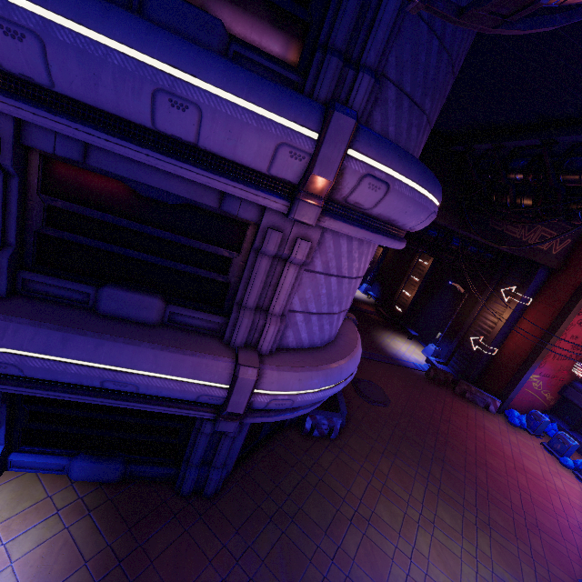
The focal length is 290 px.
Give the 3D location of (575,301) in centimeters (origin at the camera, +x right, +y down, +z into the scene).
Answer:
(1572, 58, 1609)

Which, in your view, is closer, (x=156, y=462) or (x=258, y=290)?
(x=258, y=290)

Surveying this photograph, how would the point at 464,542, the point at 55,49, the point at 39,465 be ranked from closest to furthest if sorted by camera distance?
the point at 55,49
the point at 39,465
the point at 464,542

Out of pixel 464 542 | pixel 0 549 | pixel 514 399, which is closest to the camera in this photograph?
pixel 0 549

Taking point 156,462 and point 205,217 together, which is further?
point 156,462

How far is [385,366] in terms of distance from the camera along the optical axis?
1892cm

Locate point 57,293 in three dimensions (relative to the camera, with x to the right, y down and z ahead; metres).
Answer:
(-4.41, 0.04, 5.50)

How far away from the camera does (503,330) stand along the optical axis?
18.9 m

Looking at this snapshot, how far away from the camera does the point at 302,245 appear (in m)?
5.56

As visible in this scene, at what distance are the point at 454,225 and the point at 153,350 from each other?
598 inches

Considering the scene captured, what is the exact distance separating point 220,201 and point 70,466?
7.31 meters

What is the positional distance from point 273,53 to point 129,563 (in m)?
10.2

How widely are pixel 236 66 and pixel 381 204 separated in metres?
3.02

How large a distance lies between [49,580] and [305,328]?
270 inches

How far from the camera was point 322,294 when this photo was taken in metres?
6.68

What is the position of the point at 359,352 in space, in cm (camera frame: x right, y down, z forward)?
(200, 178, 846)

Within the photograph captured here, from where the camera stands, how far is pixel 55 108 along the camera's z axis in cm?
395

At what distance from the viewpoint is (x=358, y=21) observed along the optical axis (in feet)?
15.1

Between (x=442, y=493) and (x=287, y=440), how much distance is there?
6.13 meters

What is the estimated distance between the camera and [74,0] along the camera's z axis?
3344 millimetres

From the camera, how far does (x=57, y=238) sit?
534cm

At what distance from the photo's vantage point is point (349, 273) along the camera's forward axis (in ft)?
22.7
